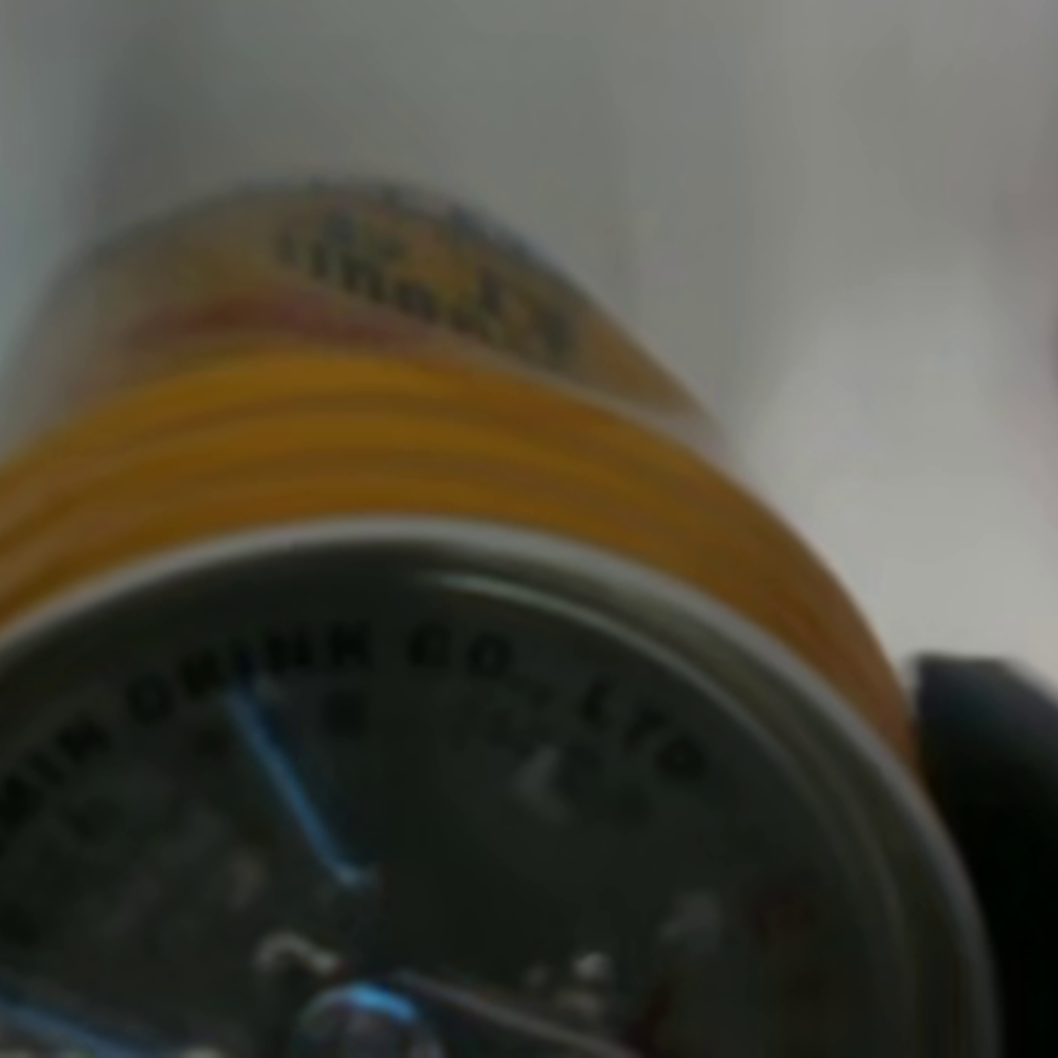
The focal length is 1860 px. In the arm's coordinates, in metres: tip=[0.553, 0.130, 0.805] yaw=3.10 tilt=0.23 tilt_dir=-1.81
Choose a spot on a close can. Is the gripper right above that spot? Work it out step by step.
Close can: at (369, 504)
Where the gripper would land: (336, 789)
Error right in the image ≈ -0.002 m
Error up in the image ≈ 0.028 m
Image right, in the arm's axes = (cos(yaw), sin(yaw)) = (cos(3.10), sin(3.10)) = (-0.999, 0.042)
Image up, in the arm's axes = (-sin(yaw), cos(yaw)) = (-0.042, -0.999)
Move = error right * image right + error up * image up = -0.002 * (-0.999, 0.042) + 0.028 * (-0.042, -0.999) = (0.001, -0.028) m
New position = tip + move = (0.553, 0.130) + (0.001, -0.028) = (0.554, 0.102) m
Distance to move = sqrt(0.001^2 + (-0.028)^2) = 0.028 m
Lined up (within 0.02 m)? 0.028 >= 0.02, so no
